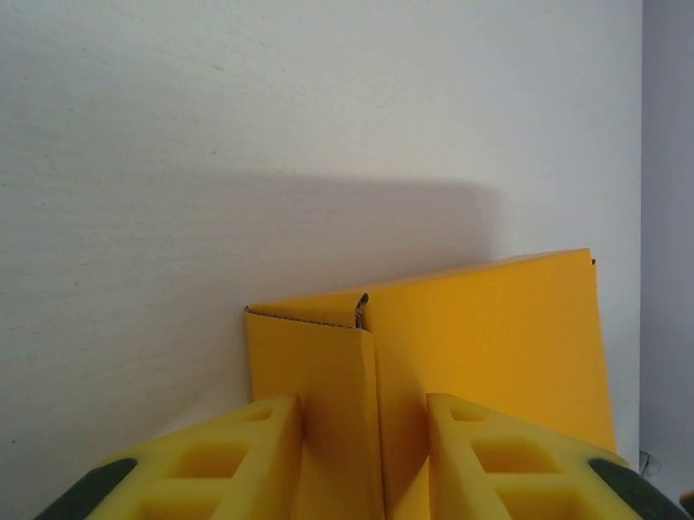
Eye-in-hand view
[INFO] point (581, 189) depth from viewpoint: 351 millimeters
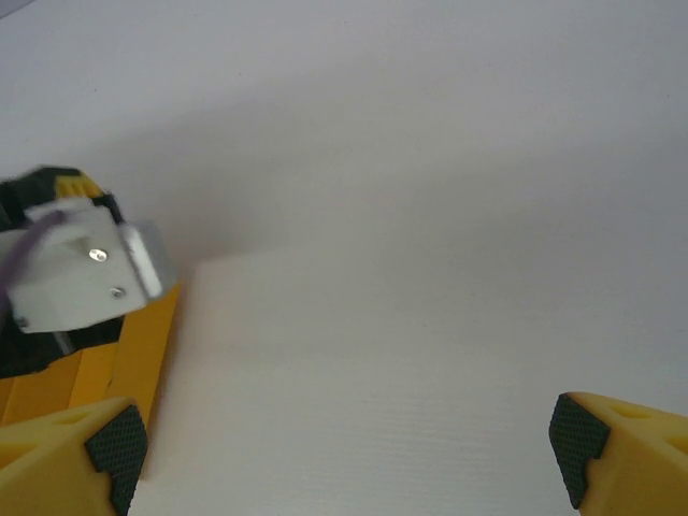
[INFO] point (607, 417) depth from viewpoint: 77 millimeters
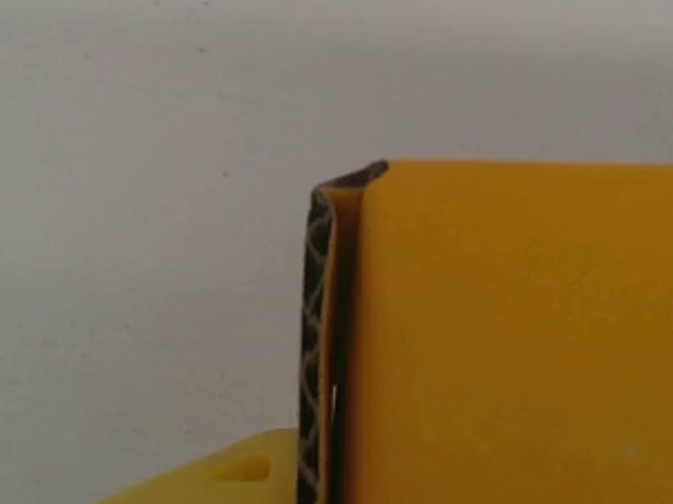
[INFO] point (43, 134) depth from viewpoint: 190 millimeters
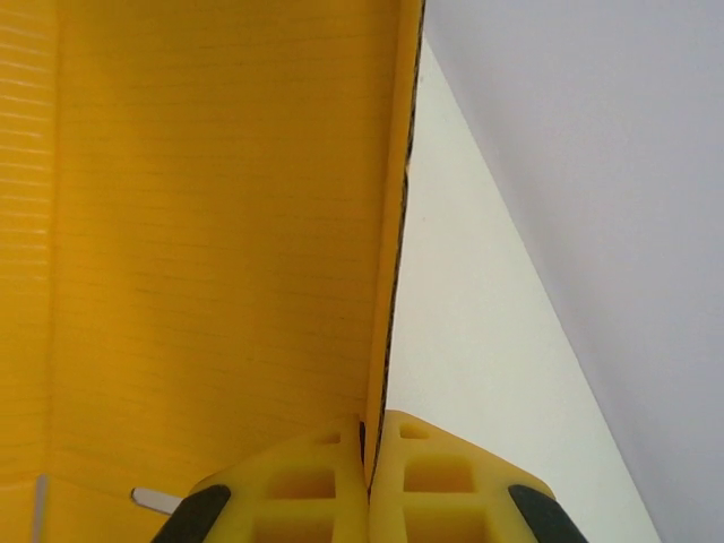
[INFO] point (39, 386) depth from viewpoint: 133 millimeters
